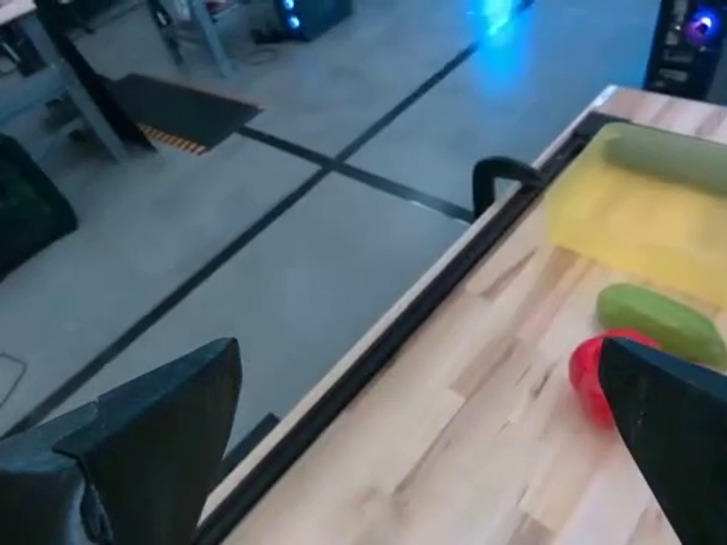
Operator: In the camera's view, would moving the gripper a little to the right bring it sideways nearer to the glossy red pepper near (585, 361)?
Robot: Yes
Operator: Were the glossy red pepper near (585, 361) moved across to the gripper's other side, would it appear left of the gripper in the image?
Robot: Yes
